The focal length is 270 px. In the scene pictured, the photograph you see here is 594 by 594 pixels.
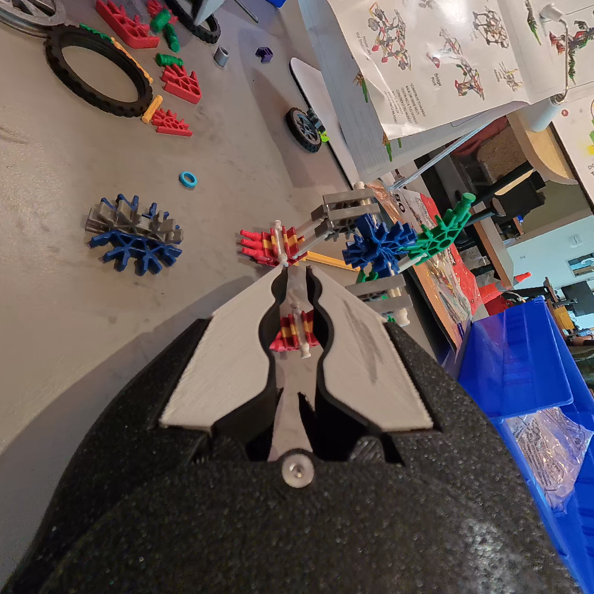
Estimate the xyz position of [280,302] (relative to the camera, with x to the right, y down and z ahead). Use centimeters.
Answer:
(-0.8, 0.3, 13.1)

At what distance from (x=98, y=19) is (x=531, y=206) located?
8.891 feet

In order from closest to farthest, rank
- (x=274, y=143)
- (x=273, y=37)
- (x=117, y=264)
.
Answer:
(x=117, y=264) → (x=274, y=143) → (x=273, y=37)

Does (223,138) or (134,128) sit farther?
(223,138)

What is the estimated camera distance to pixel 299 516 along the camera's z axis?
45 millimetres

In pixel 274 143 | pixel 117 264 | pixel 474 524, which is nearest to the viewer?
pixel 474 524

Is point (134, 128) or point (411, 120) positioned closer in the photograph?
point (134, 128)

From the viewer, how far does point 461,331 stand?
0.352 meters

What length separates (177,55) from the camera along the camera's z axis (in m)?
0.191

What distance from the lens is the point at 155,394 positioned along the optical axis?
0.230ft

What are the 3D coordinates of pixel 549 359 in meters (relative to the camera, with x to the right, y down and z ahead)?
(0.258, 0.064, 0.275)

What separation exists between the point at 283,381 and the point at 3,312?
0.120 metres

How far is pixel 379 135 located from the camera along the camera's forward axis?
0.844 feet

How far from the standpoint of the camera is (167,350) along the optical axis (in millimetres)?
84

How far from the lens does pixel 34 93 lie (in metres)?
0.120

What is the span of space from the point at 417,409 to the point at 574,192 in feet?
23.497

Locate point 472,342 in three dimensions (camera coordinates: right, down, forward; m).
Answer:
(0.269, 0.070, 0.414)

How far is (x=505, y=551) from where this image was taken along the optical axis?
4.2 centimetres

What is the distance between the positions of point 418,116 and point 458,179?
130.7 centimetres

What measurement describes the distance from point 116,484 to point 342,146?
37.4 centimetres

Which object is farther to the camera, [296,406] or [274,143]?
[274,143]

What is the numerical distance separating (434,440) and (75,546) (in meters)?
0.069

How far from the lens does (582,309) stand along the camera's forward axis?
161.07 inches
